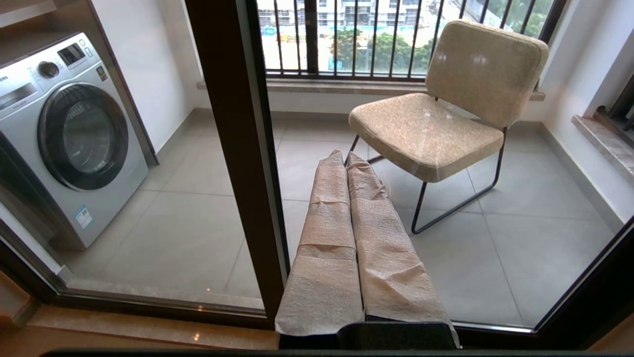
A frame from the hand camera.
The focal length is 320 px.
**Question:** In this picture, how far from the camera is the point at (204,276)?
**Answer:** It's about 127.9 centimeters away.

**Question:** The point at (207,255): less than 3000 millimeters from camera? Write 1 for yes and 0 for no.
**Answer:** 1

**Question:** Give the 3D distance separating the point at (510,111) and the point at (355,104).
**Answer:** Roughly 91.7 centimeters.

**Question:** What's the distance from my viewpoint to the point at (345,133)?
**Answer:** 206.5 centimeters from the camera.

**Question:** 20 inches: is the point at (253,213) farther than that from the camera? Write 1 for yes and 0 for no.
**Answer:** 1

